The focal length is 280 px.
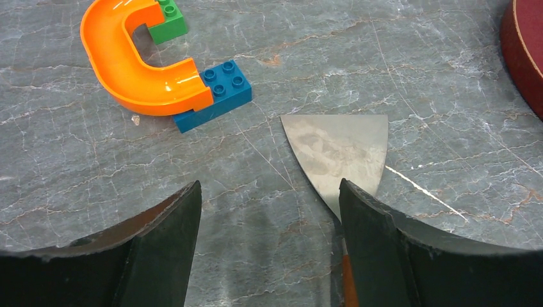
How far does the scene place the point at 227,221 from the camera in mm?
192

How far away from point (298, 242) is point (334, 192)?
0.044 m

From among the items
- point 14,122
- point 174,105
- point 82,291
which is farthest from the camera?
point 14,122

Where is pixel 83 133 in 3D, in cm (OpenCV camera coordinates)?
(-14.9, -1.6, 21.2)

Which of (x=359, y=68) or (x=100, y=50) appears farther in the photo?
(x=359, y=68)

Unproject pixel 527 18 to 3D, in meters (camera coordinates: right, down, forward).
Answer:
(0.262, -0.142, 0.287)

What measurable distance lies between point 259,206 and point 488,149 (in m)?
0.192

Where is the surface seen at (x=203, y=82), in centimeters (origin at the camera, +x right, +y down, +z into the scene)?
(-5.6, -5.5, 21.3)

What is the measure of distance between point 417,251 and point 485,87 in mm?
253

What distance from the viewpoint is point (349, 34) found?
0.880 feet

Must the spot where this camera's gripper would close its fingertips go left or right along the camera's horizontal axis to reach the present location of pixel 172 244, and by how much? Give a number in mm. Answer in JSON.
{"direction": "left", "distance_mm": 36}

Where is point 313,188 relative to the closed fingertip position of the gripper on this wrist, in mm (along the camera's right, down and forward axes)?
(29, 7, 55)

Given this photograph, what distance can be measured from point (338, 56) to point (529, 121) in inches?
6.89

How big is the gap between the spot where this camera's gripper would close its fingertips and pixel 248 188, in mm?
56

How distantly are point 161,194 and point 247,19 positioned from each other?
7.26 inches

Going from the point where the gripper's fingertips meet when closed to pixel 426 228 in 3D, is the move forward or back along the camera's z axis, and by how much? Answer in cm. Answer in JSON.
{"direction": "back", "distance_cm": 6.1}

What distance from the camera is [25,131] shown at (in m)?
0.211

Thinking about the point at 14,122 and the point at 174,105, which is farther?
the point at 14,122

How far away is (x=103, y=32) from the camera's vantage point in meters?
0.209

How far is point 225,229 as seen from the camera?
0.189 metres

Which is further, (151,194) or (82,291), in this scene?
(151,194)

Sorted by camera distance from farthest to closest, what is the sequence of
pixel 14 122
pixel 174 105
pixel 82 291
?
pixel 14 122 → pixel 174 105 → pixel 82 291

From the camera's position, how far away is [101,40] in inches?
8.10

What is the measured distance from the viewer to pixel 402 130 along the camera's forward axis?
228mm

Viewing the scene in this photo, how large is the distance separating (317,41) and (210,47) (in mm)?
100

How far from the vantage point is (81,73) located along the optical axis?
23.5cm

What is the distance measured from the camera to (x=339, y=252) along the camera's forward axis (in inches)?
7.37
